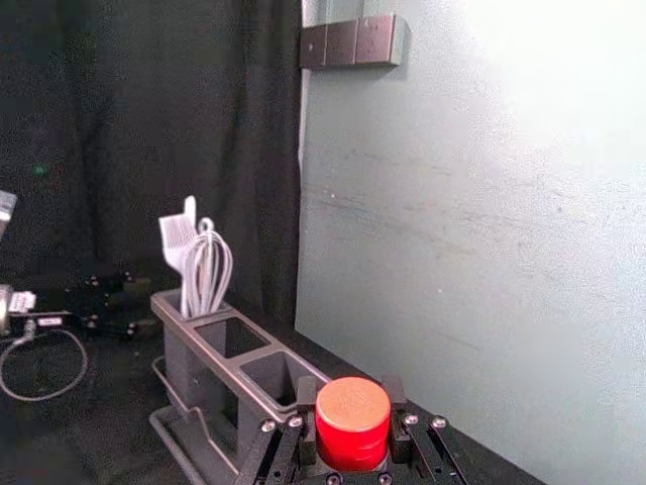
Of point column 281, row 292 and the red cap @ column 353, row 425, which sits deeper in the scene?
Point column 281, row 292

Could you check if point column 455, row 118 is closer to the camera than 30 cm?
No

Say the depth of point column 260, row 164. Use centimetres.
~100.2 cm

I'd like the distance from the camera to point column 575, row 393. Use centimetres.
~66.4 cm

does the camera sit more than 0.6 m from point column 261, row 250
Yes

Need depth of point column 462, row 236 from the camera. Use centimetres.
~76.2 cm

